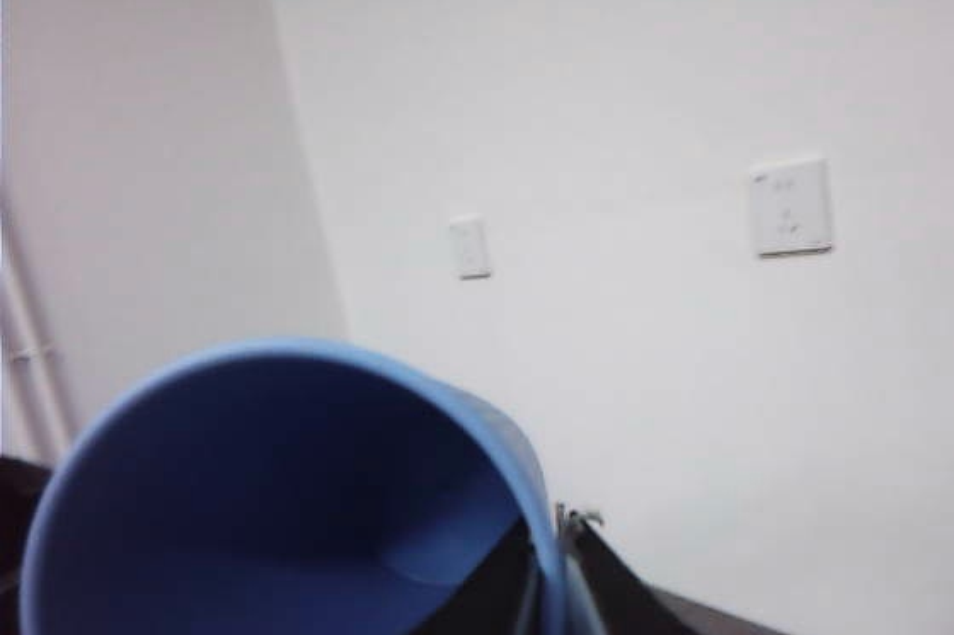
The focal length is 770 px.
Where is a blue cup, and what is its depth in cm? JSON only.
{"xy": [281, 501], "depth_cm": 17.4}
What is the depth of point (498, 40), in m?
0.990
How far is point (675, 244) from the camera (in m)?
0.889
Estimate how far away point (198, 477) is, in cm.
14.8
